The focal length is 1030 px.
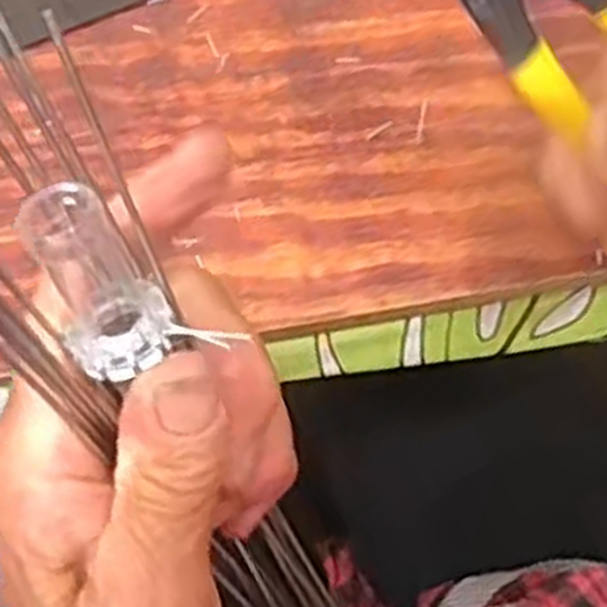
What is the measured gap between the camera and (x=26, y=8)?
0.374 m

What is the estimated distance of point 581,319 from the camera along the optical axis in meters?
0.377

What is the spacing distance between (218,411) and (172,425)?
0.010 m

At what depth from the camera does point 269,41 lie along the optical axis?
1.233 feet

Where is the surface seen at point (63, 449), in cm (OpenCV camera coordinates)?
(-5.2, 3.2, 23.2)

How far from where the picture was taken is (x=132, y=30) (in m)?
0.379

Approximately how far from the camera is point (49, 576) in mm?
234

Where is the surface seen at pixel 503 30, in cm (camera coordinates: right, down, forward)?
(5.2, -7.0, 26.0)

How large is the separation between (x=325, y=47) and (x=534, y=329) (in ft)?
0.420

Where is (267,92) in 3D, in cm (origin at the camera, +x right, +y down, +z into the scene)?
(-1.3, -7.7, 37.0)

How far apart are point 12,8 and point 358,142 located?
0.135 m

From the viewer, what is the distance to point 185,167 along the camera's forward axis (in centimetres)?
22.8

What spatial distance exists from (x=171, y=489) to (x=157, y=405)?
0.064 ft

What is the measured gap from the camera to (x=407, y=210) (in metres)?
0.357

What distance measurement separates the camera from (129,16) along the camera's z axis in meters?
0.381

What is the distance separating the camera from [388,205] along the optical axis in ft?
1.170
